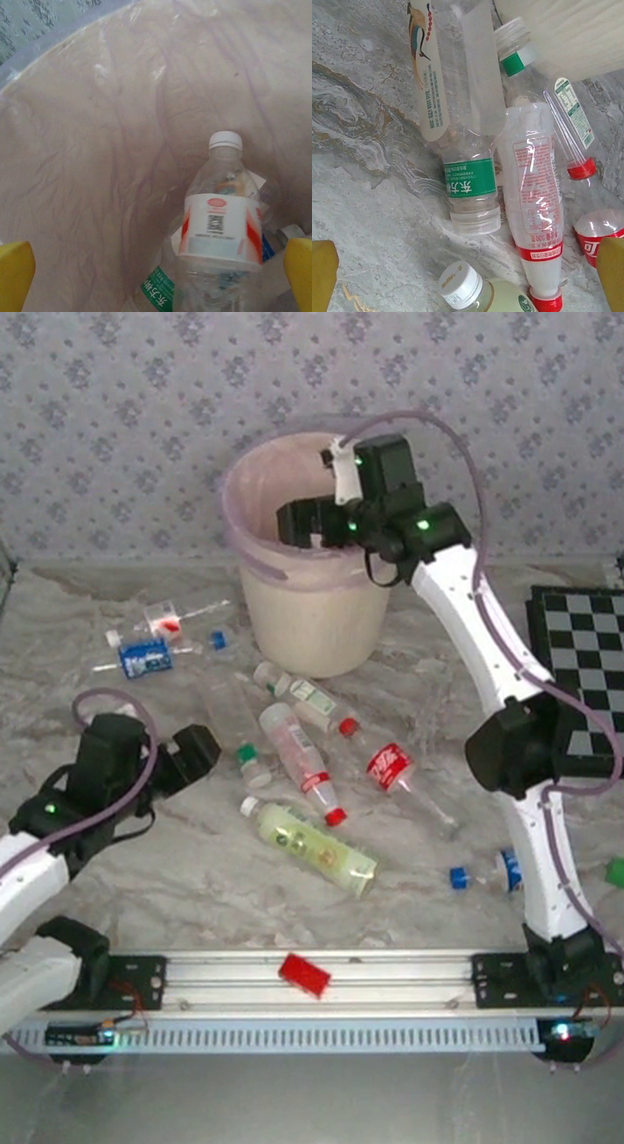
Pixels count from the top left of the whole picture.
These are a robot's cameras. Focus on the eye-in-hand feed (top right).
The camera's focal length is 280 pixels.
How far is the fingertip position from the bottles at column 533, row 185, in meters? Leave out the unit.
0.162
